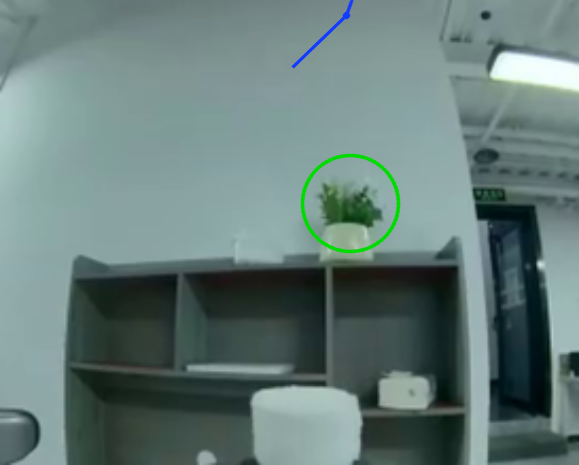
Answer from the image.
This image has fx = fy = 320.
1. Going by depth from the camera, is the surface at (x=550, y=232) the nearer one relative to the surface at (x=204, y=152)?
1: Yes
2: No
2
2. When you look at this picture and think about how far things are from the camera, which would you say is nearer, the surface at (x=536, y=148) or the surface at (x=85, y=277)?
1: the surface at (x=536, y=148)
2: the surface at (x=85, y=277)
2
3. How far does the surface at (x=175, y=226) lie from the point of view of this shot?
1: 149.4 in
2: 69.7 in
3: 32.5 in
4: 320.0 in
3
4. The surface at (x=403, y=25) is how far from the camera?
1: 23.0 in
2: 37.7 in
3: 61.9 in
2
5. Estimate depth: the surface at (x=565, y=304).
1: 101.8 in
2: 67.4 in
1
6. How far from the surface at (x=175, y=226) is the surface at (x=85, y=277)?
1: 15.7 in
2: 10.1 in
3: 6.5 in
2
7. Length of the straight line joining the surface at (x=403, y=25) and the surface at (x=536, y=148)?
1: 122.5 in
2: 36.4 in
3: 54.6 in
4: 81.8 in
4
